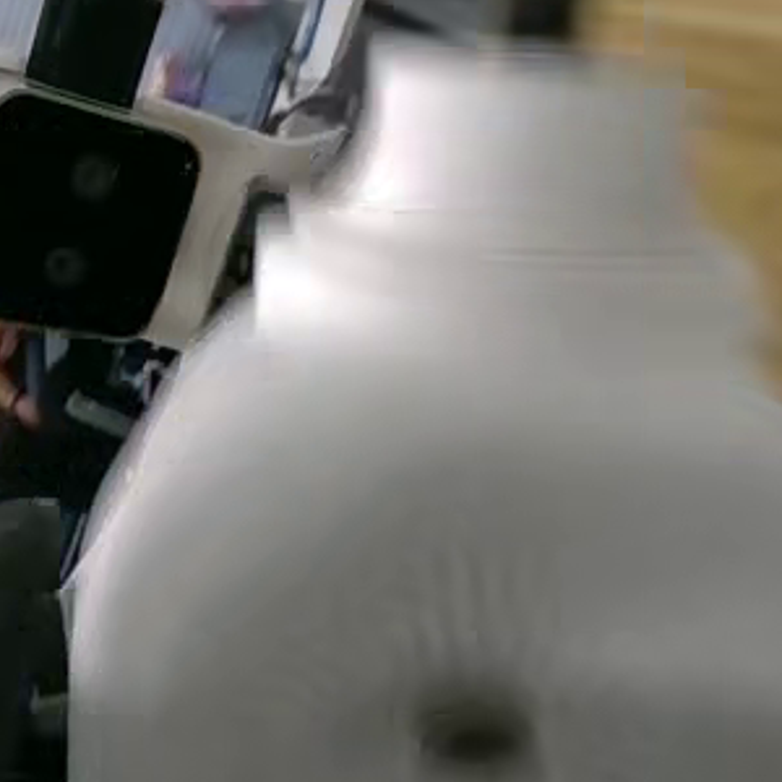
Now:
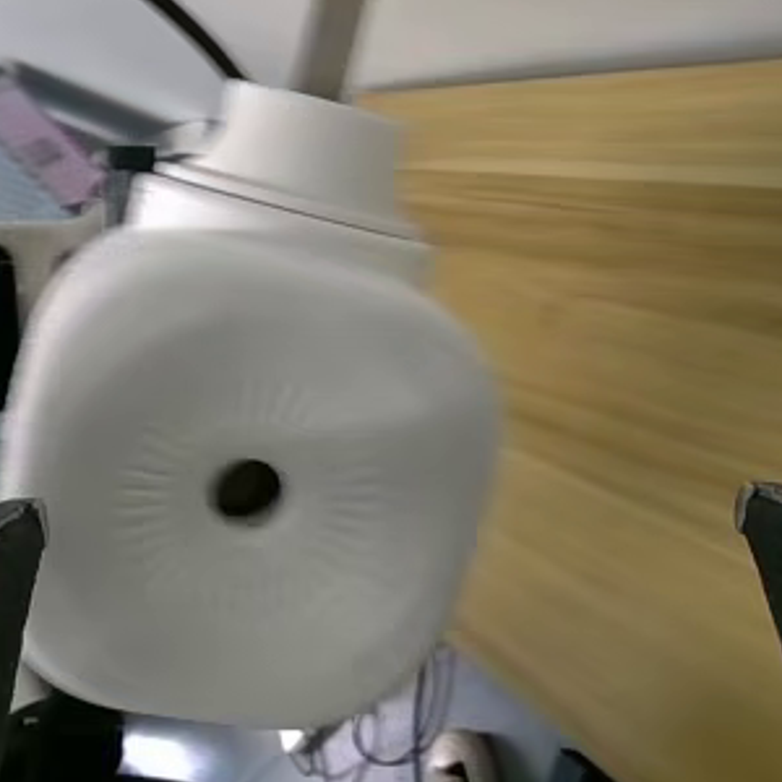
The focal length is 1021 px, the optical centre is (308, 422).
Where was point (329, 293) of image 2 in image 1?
moved
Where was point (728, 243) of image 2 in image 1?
out of view
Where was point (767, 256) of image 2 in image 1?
out of view
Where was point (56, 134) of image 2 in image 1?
out of view
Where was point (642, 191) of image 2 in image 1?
out of view
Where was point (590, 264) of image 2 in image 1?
out of view
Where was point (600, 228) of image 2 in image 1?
out of view
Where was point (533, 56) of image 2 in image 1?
out of view
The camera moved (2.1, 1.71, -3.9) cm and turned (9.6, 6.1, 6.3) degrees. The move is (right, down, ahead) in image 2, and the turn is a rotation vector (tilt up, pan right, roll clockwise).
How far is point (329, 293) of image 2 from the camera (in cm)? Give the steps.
In image 1: it moved, so can't triangulate
Estimated depth ≈ 12.5 cm
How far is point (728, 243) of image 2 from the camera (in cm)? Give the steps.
In image 1: out of view, so can't triangulate
Estimated depth ≈ 41.2 cm
